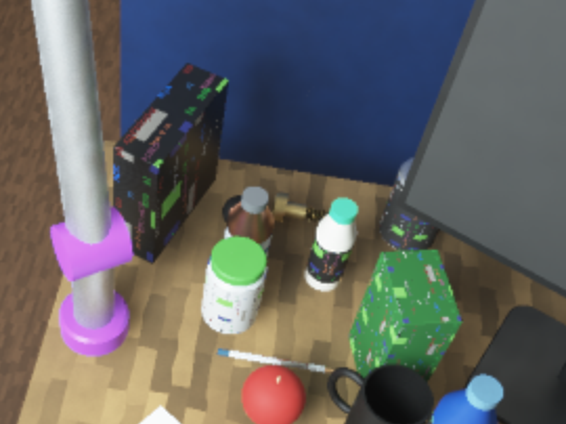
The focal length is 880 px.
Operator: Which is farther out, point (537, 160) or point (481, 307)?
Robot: point (481, 307)
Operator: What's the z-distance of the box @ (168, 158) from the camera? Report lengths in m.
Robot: 0.975 meters
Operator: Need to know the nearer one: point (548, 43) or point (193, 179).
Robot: point (548, 43)
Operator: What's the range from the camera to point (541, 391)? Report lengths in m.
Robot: 1.046 meters
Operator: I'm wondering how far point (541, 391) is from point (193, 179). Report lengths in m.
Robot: 0.480 meters
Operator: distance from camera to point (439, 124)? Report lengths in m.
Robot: 0.911 meters
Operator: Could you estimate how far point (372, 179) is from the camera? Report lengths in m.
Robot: 1.448 meters
